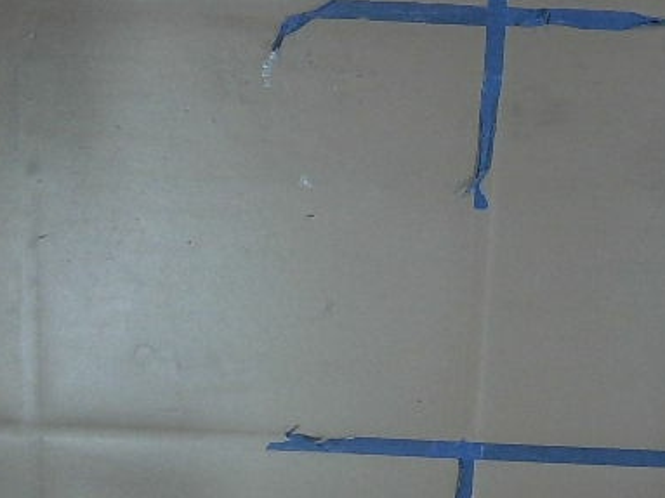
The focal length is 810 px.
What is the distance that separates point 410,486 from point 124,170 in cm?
23.7

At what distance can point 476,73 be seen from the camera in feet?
1.38

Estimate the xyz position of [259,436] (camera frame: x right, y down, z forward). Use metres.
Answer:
(-0.041, 0.106, 0.464)

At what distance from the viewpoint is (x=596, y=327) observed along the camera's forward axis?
435 millimetres

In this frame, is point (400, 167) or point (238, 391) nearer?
point (400, 167)

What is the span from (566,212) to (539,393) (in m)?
0.10

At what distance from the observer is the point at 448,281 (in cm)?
44.0

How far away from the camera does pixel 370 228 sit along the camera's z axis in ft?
1.44

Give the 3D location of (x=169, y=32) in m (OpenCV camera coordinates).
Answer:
(-0.085, -0.114, 0.434)

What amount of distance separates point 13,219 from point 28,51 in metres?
0.09

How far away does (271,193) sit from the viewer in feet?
1.45

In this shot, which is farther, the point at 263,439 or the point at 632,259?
the point at 263,439

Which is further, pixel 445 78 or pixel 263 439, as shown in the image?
pixel 263 439

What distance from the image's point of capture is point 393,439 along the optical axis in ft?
1.50

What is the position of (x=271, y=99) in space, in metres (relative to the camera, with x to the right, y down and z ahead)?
(-0.032, -0.079, 0.434)

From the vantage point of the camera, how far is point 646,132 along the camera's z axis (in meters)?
0.42

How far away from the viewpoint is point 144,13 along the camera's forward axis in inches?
17.07

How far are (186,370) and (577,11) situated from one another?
0.29 metres

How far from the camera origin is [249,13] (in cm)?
42.8

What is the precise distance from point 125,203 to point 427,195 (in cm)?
16.3

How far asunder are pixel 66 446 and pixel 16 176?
155mm
